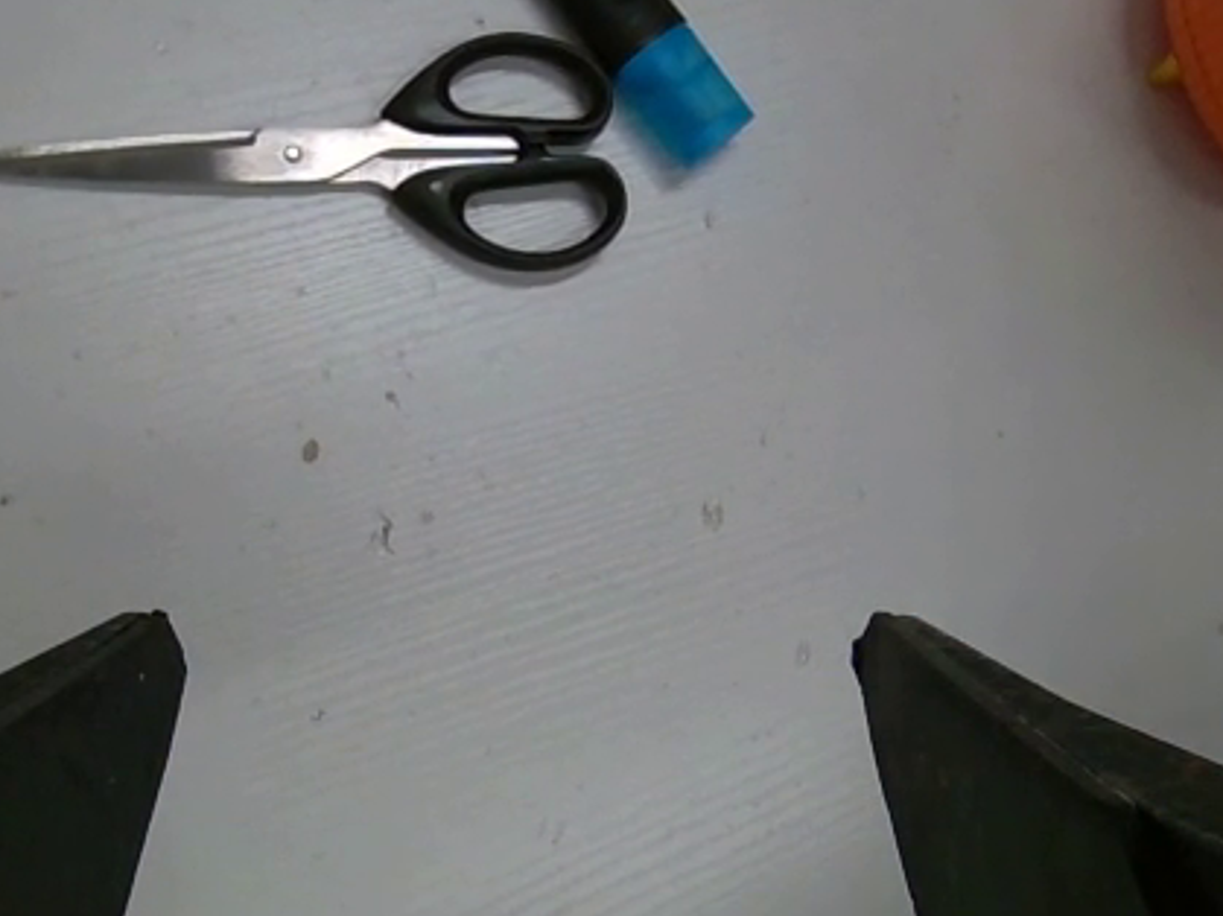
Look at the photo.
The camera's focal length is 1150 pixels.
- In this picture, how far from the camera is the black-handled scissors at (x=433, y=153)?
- 29.4 cm.
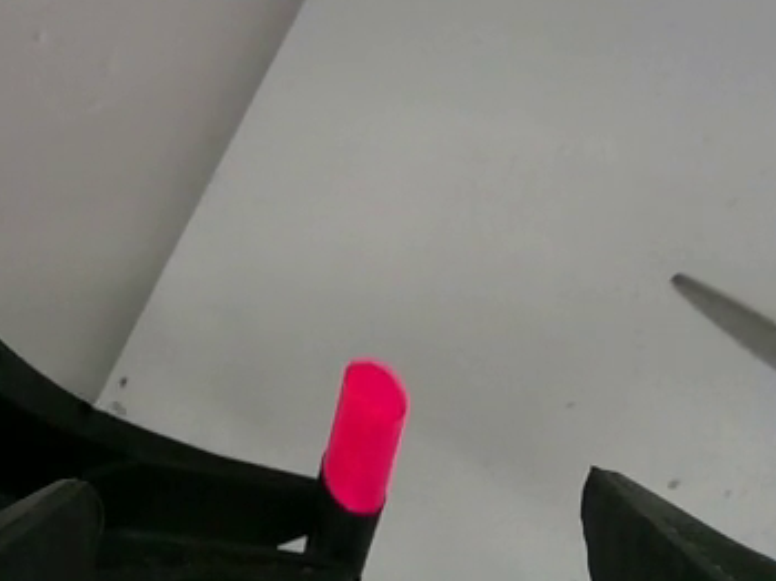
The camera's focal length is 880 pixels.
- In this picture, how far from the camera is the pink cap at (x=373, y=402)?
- 22.5 cm.
